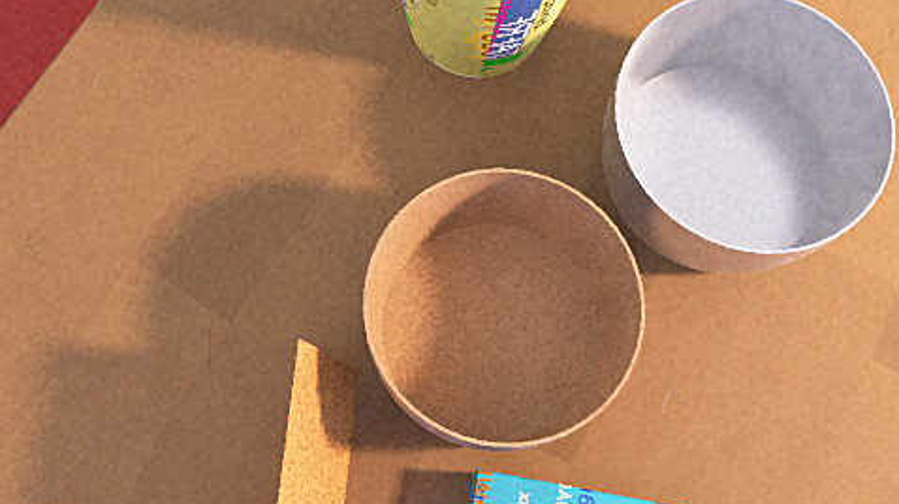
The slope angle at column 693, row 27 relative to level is 85°.
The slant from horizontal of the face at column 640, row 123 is 0°.
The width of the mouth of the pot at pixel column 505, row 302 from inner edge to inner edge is 105 mm.
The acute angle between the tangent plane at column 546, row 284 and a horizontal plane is 0°.
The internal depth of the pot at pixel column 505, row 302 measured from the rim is 53 mm.
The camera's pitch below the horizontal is 75°.
